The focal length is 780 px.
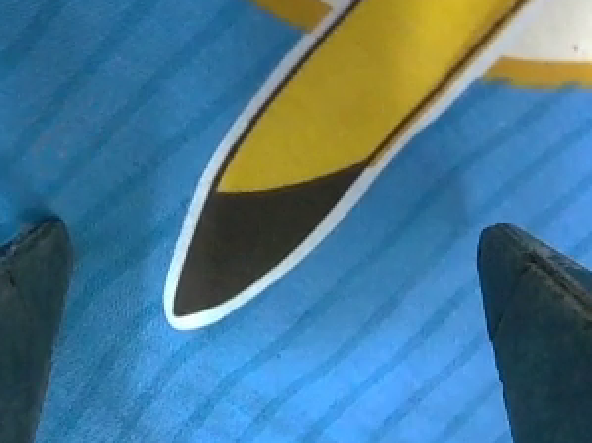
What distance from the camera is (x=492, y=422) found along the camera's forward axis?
182 mm

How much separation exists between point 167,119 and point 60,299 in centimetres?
4.1

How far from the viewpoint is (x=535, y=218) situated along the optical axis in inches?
6.46

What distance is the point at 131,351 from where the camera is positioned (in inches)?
6.15

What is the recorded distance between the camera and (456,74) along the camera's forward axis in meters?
0.148

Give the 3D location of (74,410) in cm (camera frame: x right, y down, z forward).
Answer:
(-4.5, 3.8, 15.8)

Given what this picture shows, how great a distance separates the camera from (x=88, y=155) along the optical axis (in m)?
0.138

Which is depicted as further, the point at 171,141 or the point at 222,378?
the point at 222,378

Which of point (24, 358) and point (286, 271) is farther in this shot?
point (286, 271)

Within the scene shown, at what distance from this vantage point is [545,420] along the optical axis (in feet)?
0.386

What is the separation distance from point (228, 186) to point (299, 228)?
0.057 ft

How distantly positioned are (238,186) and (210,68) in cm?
2.4

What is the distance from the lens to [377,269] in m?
0.161

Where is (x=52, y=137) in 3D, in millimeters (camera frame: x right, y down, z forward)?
(-43, -15, 135)

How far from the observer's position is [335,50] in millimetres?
141

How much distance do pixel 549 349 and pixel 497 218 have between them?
0.051 metres

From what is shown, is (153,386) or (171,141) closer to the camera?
(171,141)

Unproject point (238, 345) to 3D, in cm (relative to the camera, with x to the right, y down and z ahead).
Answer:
(-1.2, 2.5, 16.2)

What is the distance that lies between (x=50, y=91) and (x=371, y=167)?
0.205ft

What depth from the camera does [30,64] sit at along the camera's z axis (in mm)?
129
